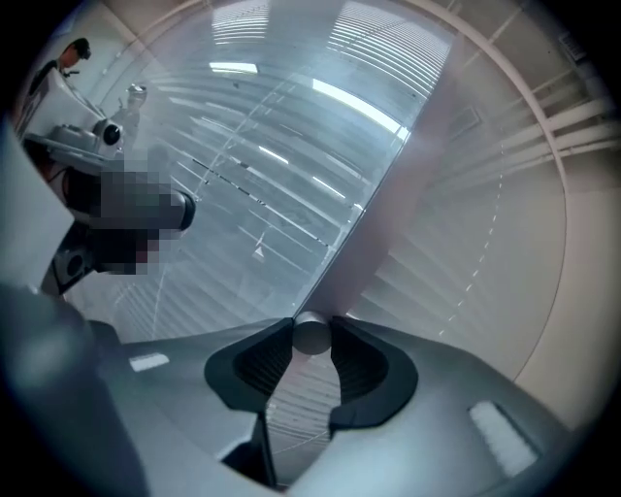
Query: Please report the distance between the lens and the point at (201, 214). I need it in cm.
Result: 15.7
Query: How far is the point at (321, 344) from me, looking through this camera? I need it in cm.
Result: 10.0
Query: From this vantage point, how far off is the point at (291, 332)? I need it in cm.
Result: 9.7
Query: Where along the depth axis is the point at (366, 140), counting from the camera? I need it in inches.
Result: 5.6
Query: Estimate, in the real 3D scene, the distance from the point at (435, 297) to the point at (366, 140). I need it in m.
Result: 0.213
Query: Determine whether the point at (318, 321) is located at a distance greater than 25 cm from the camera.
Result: no
